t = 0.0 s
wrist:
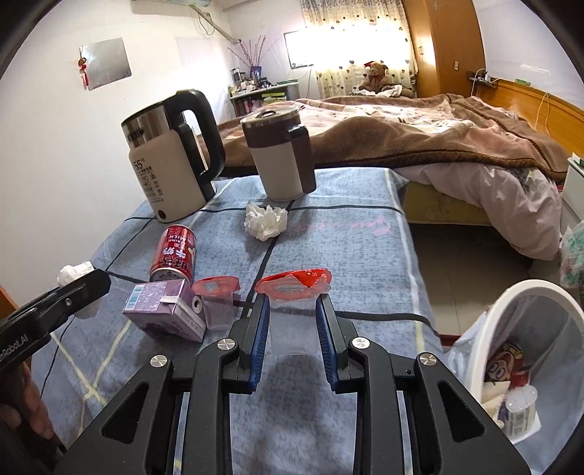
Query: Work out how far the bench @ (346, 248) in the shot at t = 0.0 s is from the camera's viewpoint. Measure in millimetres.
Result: 239
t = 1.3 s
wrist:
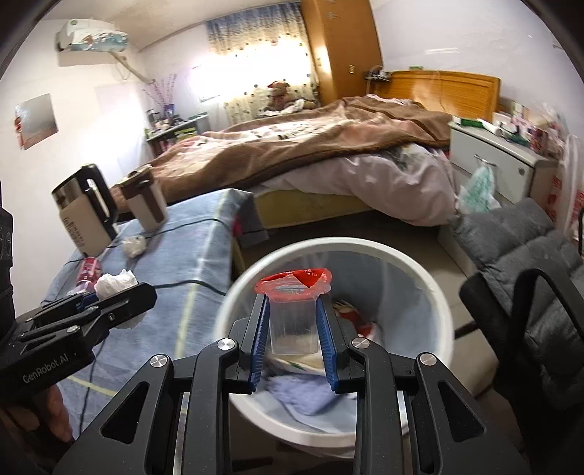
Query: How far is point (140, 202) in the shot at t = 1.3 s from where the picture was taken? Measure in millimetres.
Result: 390
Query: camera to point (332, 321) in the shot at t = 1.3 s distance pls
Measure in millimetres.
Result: 94
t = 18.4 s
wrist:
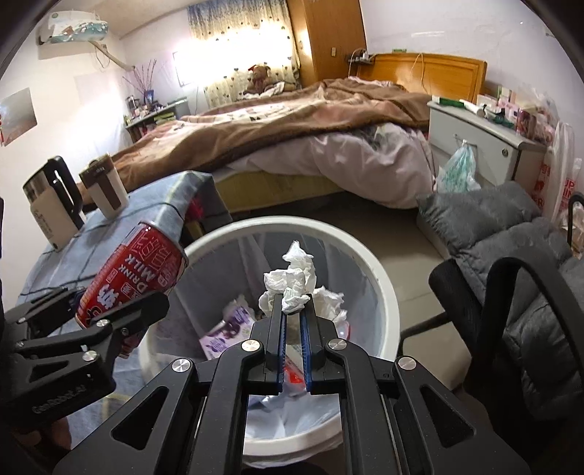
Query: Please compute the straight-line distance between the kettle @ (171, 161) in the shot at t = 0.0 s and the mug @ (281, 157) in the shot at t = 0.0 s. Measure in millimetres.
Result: 195
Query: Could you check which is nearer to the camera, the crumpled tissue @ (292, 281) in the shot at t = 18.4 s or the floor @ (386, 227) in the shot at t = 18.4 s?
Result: crumpled tissue
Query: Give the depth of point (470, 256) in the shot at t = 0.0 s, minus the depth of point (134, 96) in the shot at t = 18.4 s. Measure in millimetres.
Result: -1111
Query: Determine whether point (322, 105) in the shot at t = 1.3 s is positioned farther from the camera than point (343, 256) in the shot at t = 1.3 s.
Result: yes
